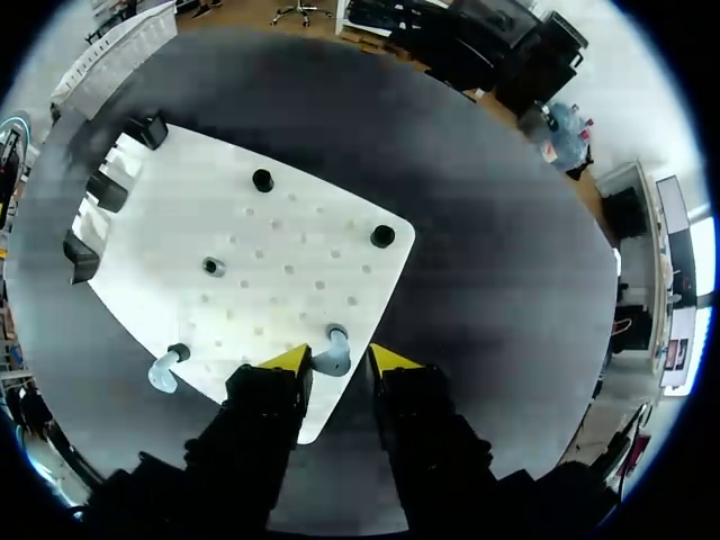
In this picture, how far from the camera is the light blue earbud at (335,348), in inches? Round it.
approx. 4 inches
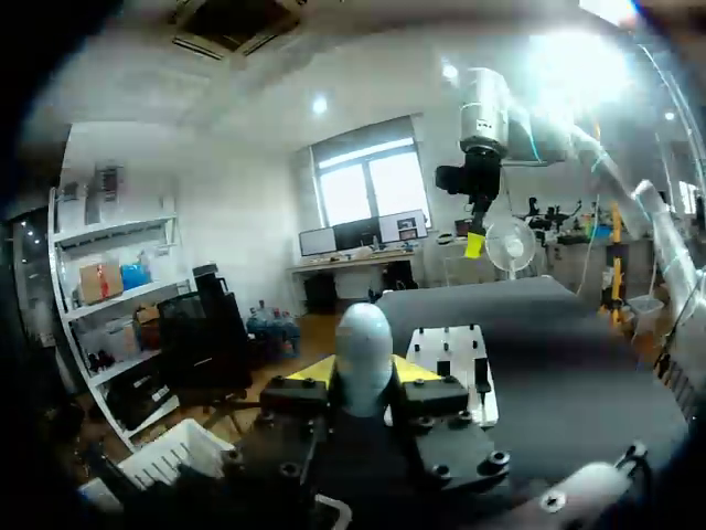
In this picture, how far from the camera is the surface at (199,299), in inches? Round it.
approx. 52 inches
